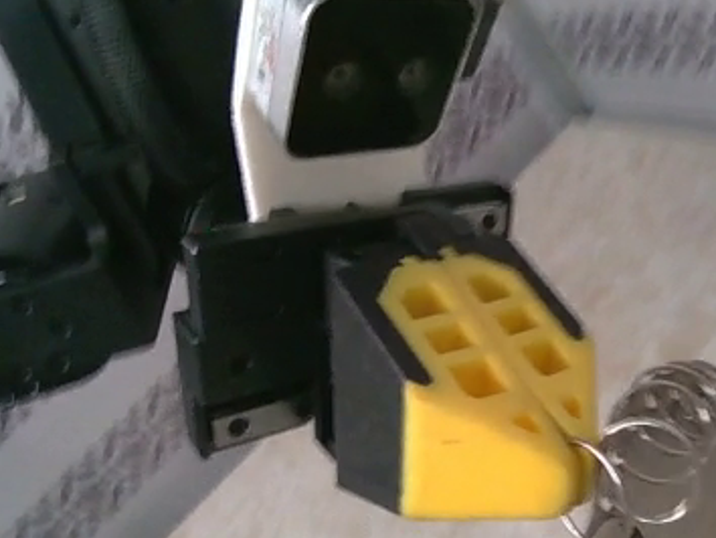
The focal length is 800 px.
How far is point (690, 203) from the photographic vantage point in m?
0.647

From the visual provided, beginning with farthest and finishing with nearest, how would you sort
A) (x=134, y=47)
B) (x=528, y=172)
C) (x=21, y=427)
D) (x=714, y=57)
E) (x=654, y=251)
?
(x=528, y=172), (x=21, y=427), (x=714, y=57), (x=654, y=251), (x=134, y=47)

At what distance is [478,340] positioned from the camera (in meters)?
0.173

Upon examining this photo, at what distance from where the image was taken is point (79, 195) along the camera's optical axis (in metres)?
0.269

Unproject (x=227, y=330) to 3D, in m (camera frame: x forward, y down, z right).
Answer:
(0.197, 0.015, -0.031)

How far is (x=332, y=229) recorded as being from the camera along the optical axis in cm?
19.7

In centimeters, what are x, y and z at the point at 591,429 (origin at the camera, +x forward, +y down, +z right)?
(16.0, 3.3, 4.9)

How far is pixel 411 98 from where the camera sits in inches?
7.48

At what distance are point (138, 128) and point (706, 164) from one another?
0.557 m

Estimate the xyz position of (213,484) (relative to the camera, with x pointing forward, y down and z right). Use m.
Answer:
(0.861, 0.231, -0.153)

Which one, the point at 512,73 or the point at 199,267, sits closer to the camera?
the point at 199,267

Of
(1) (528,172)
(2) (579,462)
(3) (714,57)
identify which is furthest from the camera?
(1) (528,172)

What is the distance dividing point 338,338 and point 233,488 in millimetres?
652

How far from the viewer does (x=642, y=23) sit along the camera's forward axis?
28.59 inches

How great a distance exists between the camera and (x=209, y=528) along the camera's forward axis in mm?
766

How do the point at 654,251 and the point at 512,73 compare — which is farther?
the point at 512,73

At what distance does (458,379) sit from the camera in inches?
6.56

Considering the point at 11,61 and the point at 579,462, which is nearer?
the point at 579,462

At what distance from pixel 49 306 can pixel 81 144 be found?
5.4 centimetres

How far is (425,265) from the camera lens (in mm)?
188

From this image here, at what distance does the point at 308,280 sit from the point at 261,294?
0.012m

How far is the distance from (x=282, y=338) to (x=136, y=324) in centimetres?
9.4

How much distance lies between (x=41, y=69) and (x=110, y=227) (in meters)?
0.050
